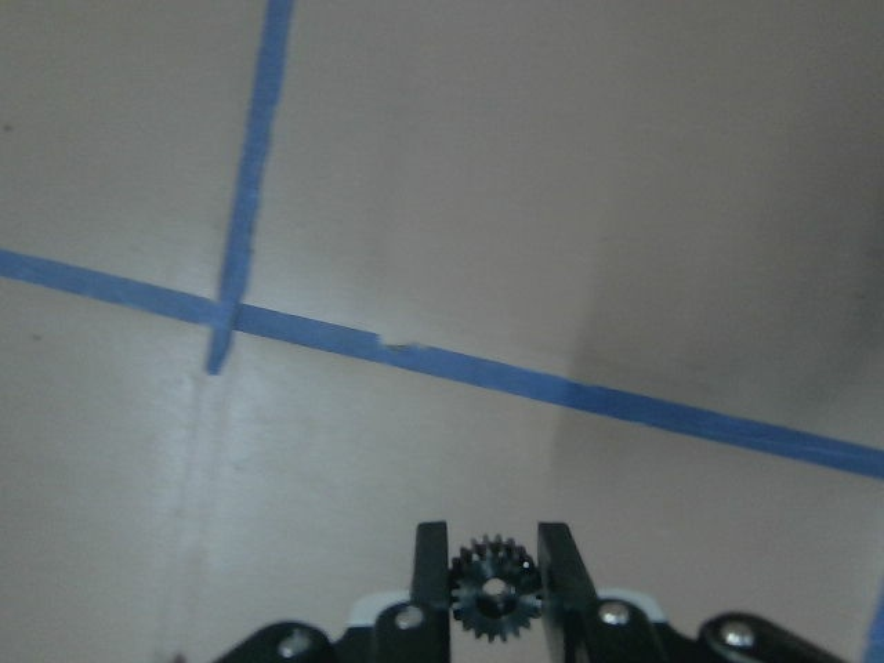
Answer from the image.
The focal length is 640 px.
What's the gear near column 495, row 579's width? roughly 0.7 in
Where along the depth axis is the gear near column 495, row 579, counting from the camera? roughly 5.4 in
